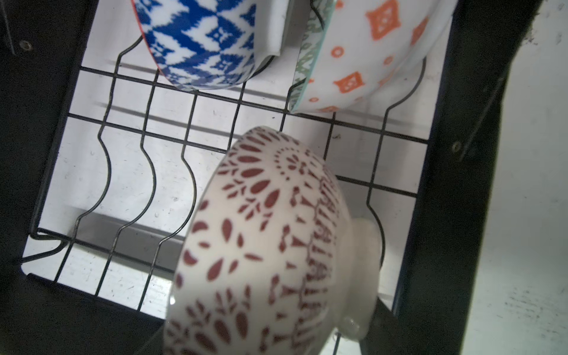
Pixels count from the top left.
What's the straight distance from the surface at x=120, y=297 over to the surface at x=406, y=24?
25.8 centimetres
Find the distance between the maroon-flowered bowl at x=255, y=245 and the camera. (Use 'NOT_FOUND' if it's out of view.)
5.4 centimetres
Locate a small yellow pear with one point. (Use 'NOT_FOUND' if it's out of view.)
NOT_FOUND
